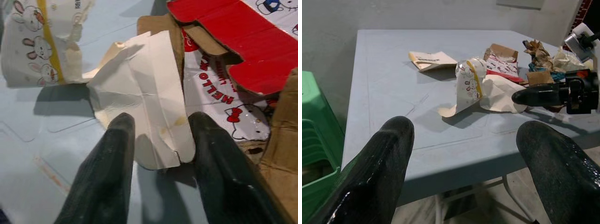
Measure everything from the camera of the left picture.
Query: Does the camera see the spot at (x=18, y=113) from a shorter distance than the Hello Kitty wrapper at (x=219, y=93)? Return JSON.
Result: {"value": false}
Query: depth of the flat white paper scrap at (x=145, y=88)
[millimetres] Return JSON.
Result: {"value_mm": 113}
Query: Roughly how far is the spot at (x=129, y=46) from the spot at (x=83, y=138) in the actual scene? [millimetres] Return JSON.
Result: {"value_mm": 73}
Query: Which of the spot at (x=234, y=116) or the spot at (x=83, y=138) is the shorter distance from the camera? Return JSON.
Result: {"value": "spot at (x=234, y=116)"}
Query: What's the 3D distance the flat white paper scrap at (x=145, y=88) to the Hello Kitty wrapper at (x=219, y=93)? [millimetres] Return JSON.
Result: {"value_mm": 50}
